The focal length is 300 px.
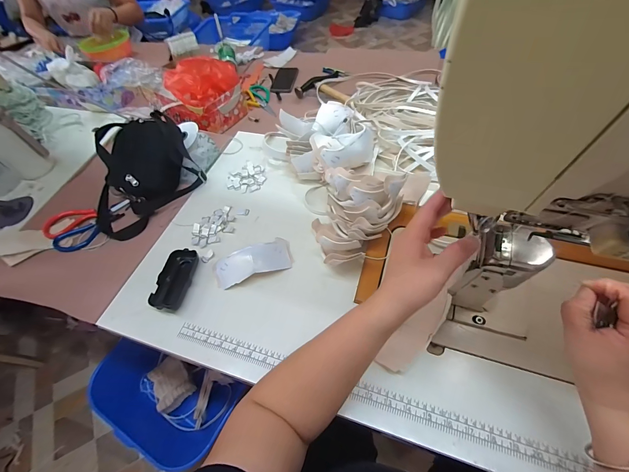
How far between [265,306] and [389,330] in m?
0.243

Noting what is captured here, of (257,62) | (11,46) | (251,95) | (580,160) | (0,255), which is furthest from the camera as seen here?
(11,46)

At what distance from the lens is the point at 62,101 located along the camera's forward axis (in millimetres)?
1020

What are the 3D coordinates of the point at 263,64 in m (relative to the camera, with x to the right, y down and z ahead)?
(-0.195, -0.656, 1.144)

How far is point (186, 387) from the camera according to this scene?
1061 millimetres

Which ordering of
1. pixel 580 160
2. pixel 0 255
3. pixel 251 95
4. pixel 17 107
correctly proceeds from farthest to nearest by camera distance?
pixel 251 95 → pixel 17 107 → pixel 0 255 → pixel 580 160

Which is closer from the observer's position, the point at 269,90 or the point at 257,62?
the point at 269,90

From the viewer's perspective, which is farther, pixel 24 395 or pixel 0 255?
pixel 24 395

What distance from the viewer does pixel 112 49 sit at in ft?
4.151

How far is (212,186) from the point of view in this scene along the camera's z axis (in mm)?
670

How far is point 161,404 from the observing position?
1.032 metres

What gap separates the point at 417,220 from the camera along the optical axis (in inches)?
12.08

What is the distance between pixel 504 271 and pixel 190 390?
1110 mm

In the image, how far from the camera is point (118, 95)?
1.018 m

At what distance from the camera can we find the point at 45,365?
1.226 metres

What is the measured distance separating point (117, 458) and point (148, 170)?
1.001 meters

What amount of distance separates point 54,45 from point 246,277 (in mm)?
1403

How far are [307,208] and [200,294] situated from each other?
0.257 m

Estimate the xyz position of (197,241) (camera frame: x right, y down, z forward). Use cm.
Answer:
(-22.5, 1.0, 57.8)

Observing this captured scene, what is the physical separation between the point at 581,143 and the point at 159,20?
2.239m

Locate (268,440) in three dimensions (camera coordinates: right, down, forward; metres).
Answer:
(-0.043, 0.191, 0.280)

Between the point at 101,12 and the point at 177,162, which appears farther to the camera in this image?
the point at 101,12

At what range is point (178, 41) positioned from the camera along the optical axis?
1166 millimetres
